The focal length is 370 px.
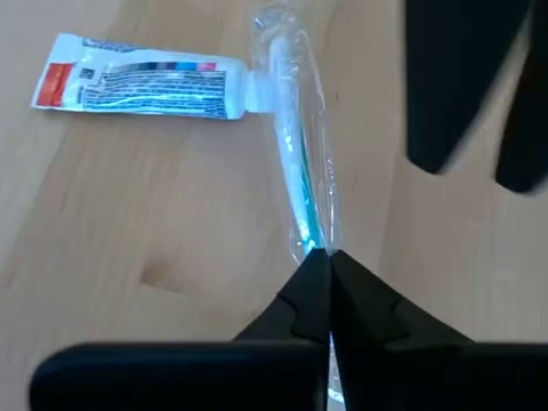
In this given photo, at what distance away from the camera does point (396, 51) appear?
0.19m

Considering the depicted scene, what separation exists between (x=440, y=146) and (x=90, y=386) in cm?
8.6

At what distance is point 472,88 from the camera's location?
0.08 meters

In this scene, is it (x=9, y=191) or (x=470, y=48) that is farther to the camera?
(x=9, y=191)

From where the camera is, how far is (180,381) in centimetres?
3.6

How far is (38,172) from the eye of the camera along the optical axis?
5.82 inches

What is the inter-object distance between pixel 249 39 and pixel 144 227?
101 millimetres

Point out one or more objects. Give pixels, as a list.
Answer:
- toothbrush (299, 148)

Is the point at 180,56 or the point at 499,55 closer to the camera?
the point at 499,55

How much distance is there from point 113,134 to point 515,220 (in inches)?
7.52

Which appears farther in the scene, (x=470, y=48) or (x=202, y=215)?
(x=202, y=215)

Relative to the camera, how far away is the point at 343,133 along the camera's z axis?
0.569 feet

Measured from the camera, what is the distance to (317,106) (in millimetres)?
174

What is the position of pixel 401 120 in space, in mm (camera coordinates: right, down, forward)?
(64, -42, 180)

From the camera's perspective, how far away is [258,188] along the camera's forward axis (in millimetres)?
160

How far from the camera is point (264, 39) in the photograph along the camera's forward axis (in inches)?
7.03

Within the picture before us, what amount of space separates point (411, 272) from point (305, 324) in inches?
4.47

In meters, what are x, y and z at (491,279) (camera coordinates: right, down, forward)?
(0.102, 0.034, 0.166)
